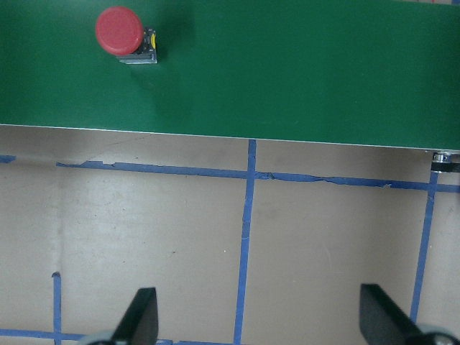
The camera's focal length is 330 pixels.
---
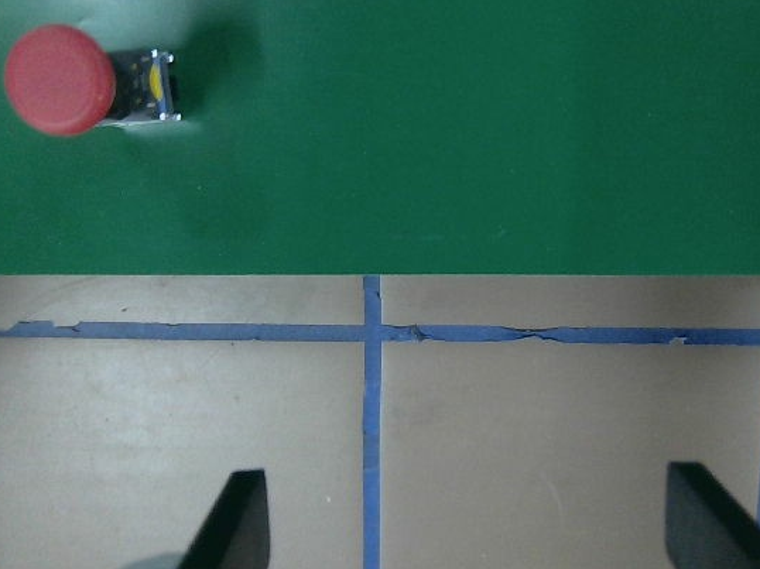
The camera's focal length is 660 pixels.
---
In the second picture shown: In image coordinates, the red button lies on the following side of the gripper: left.
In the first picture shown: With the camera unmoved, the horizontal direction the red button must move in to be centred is right.
